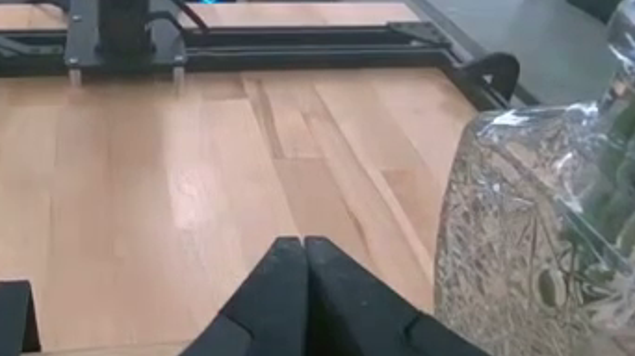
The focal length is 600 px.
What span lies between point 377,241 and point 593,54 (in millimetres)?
2832

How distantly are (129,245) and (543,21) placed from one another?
124.83 inches

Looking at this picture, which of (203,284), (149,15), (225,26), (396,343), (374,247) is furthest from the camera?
(225,26)

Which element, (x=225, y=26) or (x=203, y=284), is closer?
(x=203, y=284)

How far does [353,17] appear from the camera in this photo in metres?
0.81

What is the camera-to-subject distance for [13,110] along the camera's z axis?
21.29 inches

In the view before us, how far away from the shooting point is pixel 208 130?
0.56 metres

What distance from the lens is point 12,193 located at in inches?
17.79

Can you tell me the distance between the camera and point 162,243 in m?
0.43

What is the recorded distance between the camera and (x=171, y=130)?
551mm

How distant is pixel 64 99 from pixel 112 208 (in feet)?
0.57

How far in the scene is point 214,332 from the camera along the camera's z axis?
69 mm

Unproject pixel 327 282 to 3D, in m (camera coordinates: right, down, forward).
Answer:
(0.001, 0.015, 0.087)

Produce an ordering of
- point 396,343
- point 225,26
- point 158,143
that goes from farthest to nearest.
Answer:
1. point 225,26
2. point 158,143
3. point 396,343

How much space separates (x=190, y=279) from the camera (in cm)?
41.4

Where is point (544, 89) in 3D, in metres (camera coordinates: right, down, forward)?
(0.917, -0.362, 2.601)

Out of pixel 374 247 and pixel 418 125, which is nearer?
pixel 374 247

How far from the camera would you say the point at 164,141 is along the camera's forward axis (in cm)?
53.6

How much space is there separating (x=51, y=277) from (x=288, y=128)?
0.883 feet

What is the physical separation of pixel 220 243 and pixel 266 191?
75 mm

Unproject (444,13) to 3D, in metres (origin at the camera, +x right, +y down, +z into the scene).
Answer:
(0.629, -0.832, 3.146)

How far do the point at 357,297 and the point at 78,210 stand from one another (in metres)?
0.41

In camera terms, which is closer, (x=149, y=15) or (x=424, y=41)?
(x=149, y=15)
